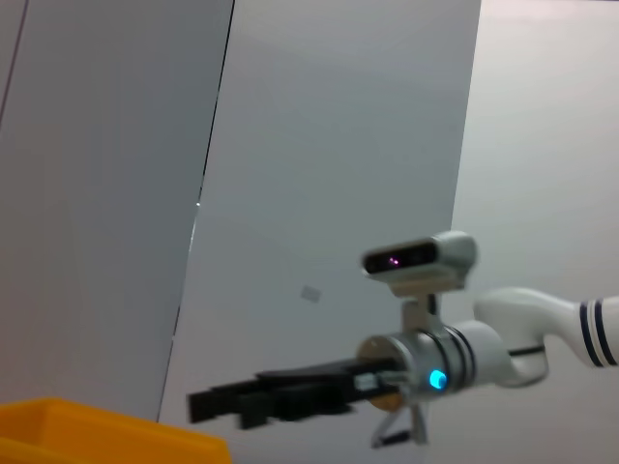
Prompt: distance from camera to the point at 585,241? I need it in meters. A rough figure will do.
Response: 2.06

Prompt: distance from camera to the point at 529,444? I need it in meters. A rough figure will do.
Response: 2.37

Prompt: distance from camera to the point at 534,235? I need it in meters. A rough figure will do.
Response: 2.09

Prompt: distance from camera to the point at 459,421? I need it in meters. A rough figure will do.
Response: 2.39

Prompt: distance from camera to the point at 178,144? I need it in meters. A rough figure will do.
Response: 0.85

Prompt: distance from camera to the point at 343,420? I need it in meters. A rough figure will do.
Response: 0.88

